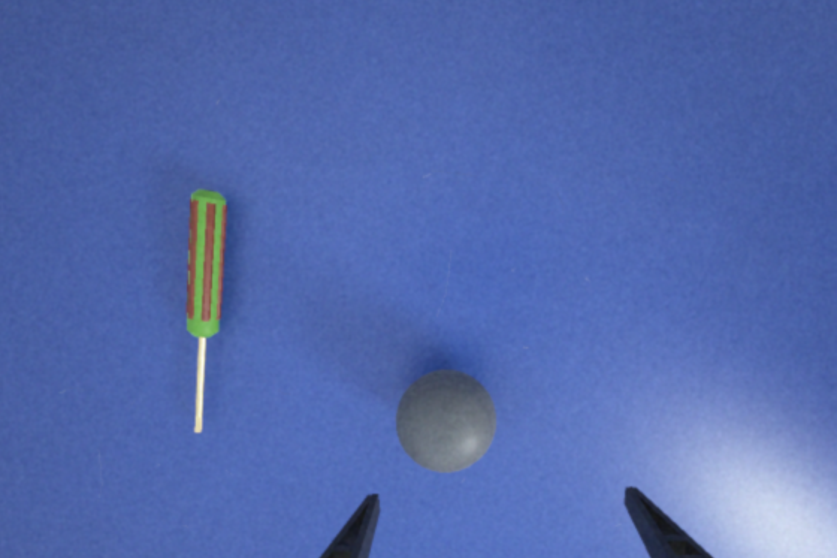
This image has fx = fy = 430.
Q: To center the screwdriver at (205, 276) on the gripper's axis, what sideways and vertical motion is required?
1: 5.4 inches left, then 2.2 inches down
2: 5.4 inches left, then 2.2 inches up
3: 5.4 inches right, then 2.2 inches up
4: 5.4 inches right, then 2.2 inches down
A: 2
Q: Is the ball at (446, 421) positioned to the left or right of the gripper in this frame?
1: left
2: right
A: 1
Q: Should the end effector go left or right so it's aligned with the surface at (688, 329)?
1: right
2: left
A: 1
Q: How far is the surface at (519, 277) from the end effector fingertips?
1: 2.6 inches
2: 0.7 inches
3: 1.4 inches
4: 4.8 inches
A: 4
Q: Distance the end effector must still advance to come level with the ball at (446, 421)?
1: 2.3 inches
2: 1.4 inches
3: 0.8 inches
4: 3.9 inches
A: 1
Q: Am I supposed to move up or down in my camera frame to point at the surface at (688, 329)?
1: up
2: down
A: 1
